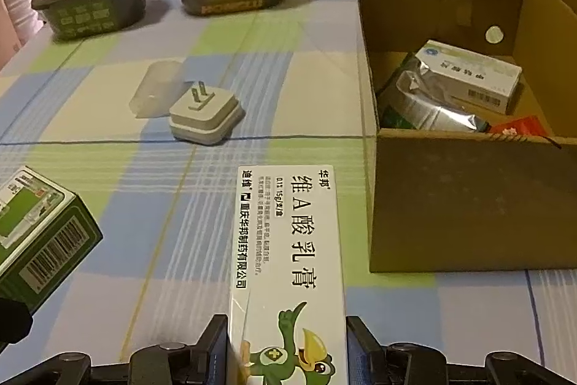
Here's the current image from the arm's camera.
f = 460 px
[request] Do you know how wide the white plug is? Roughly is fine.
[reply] 3 inches
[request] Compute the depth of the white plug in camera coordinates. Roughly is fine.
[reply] 18 inches
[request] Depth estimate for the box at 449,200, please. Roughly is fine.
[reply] 11 inches
